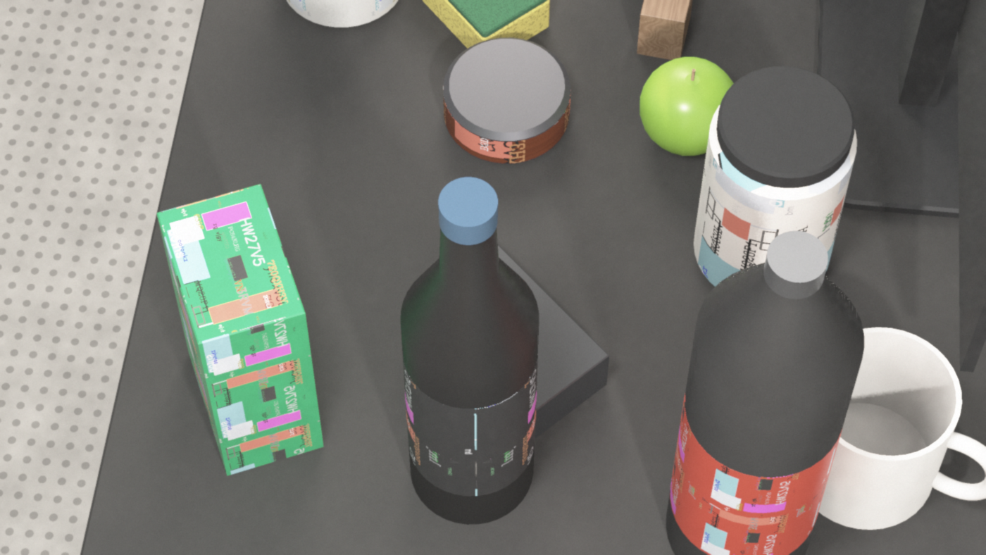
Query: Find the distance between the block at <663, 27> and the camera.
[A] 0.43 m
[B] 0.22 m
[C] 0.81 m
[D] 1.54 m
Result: [D]
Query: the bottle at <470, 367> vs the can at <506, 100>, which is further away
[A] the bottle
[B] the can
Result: [B]
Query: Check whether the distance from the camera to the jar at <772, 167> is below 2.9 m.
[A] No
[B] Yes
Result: [B]
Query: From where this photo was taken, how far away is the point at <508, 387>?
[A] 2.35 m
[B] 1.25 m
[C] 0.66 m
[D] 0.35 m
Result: [B]
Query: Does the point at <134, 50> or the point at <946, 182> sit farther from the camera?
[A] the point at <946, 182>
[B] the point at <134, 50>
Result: [B]
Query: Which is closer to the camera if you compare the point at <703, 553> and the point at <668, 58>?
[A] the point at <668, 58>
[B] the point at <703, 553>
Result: [B]
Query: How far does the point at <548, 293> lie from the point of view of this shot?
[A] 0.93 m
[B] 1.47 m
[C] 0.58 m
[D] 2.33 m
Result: [B]
